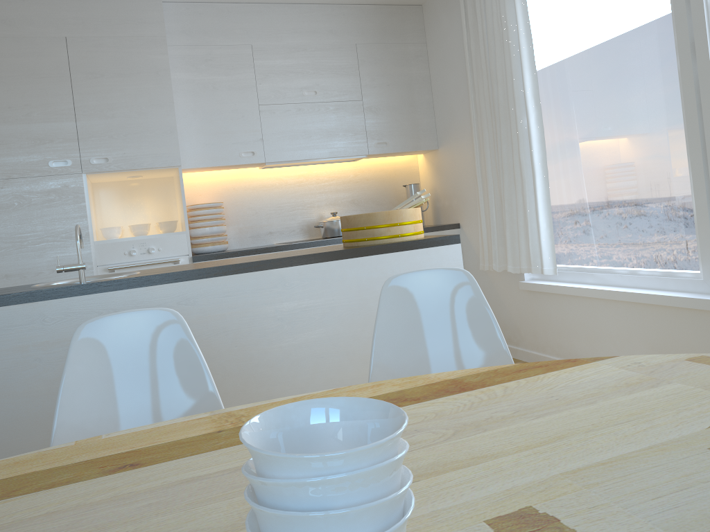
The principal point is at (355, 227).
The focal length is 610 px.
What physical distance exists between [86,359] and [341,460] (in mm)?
1200

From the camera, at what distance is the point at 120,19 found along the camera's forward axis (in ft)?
12.8

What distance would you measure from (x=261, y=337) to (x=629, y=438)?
170 cm

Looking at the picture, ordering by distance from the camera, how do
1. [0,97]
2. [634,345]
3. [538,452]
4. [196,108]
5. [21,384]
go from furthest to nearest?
[196,108], [0,97], [634,345], [21,384], [538,452]

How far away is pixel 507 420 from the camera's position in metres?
0.95

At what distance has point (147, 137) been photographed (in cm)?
395

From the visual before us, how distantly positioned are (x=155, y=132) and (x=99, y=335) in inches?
106

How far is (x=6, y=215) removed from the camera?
3665 mm

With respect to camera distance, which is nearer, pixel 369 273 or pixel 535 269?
pixel 369 273

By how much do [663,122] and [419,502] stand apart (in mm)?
2773

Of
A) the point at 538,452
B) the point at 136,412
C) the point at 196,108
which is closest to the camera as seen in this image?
the point at 538,452

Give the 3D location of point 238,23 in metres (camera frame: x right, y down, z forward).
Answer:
(-0.83, -1.45, 4.37)

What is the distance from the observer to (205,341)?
2.29 m

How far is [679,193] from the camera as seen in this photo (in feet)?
9.55

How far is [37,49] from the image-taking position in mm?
3745

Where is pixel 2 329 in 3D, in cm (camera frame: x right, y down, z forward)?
(-118, 34, 206)

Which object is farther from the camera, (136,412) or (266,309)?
(266,309)

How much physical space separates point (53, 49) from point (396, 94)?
240cm

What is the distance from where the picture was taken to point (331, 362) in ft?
8.03

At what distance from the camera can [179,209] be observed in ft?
14.1

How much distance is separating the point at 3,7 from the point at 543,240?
3520 millimetres

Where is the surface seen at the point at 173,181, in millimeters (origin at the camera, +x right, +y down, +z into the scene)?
(-1346, -343, 4555)

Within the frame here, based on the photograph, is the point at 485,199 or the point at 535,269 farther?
the point at 485,199
